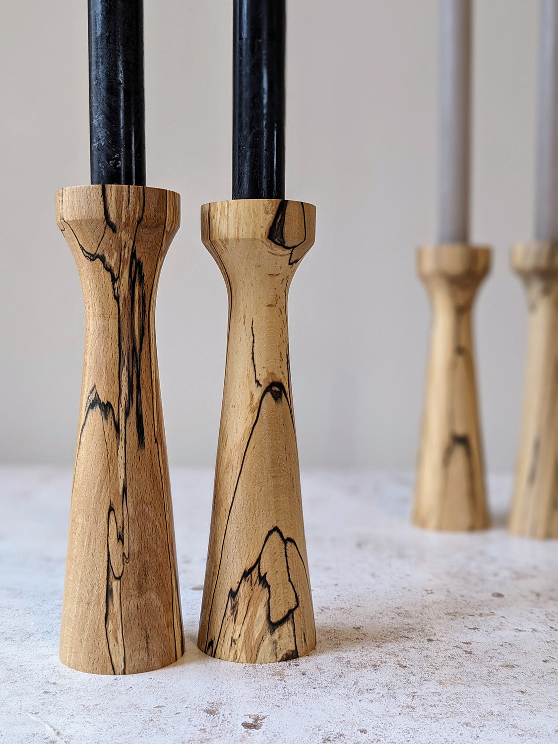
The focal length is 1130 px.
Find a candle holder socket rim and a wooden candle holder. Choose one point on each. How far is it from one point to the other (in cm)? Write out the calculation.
Candle holder socket rim: pixel (99, 190), depth ≈ 44.2 cm
Wooden candle holder: pixel (120, 442), depth ≈ 46.0 cm
Difference across the image ≈ 10.0 cm
Depth difference = 46.0 − 44.2 = 1.8 cm
Total distance = √(difference across the image² + depth difference²) = √(10.0² + 1.8²) = 10.2 cm
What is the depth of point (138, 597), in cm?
46.0
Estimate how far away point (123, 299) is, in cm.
45.8
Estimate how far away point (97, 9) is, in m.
0.45
